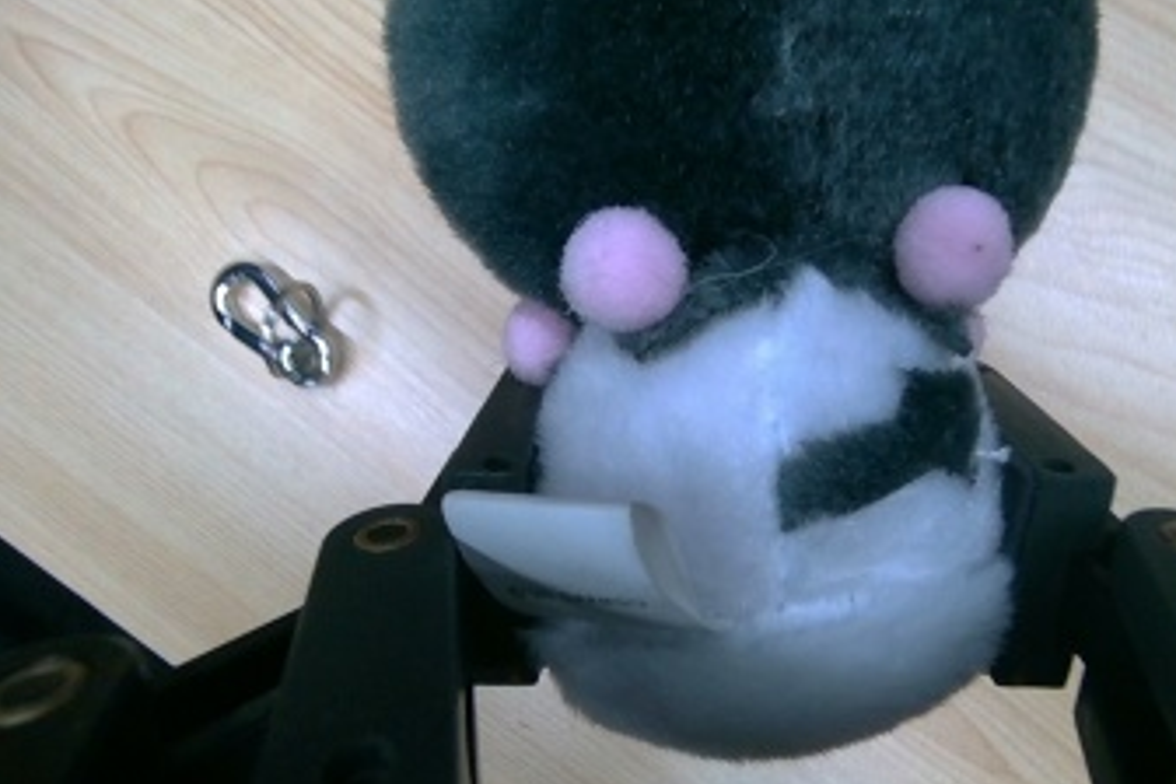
[request] How long is the carabiner, as best you can tell?
[a] 94 mm
[b] 47 mm
[c] 186 mm
[d] 24 mm
[reply] [b] 47 mm
[request] How much is the width of the carabiner?
[a] 25 mm
[b] 14 mm
[c] 8 mm
[reply] [a] 25 mm
[request] Find the depth of the carabiner.
[a] 42 mm
[b] 75 mm
[c] 135 mm
[d] 242 mm
[reply] [d] 242 mm
